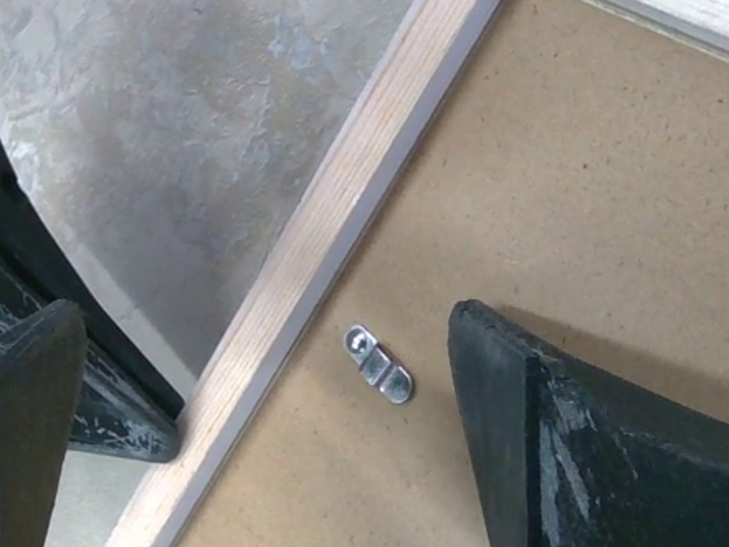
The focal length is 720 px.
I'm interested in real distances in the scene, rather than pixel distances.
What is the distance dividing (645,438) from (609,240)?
0.223 ft

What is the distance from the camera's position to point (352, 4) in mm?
193

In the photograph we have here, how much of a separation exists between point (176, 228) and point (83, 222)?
54mm

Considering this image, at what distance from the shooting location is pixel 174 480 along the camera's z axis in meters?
0.19

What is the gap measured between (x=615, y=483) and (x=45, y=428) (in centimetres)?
8.9

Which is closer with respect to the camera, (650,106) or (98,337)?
(650,106)

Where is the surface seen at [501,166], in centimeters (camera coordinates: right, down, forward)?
(2.8, -2.3, 15.6)

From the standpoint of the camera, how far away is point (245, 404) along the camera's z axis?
7.26 inches

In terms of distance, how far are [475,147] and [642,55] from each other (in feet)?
0.12

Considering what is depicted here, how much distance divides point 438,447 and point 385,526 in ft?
0.08

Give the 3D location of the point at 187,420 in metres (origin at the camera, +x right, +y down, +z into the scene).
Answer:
(-0.048, 0.040, 0.191)

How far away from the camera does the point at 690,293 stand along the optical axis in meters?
0.14

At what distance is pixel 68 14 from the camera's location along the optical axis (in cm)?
27.5

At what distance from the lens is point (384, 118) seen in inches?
6.39

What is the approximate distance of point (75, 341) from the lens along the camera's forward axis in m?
0.14

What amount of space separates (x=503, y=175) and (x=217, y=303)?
0.325 feet

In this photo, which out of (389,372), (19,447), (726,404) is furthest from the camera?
(389,372)

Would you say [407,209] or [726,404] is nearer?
[726,404]

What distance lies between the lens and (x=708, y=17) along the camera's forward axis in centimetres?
12.8

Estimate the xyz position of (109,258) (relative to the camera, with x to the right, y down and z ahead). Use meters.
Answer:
(-0.091, -0.005, 0.247)

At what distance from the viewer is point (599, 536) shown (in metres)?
0.09

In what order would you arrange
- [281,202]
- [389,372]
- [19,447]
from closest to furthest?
[19,447], [389,372], [281,202]

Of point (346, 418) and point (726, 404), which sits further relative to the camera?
point (346, 418)
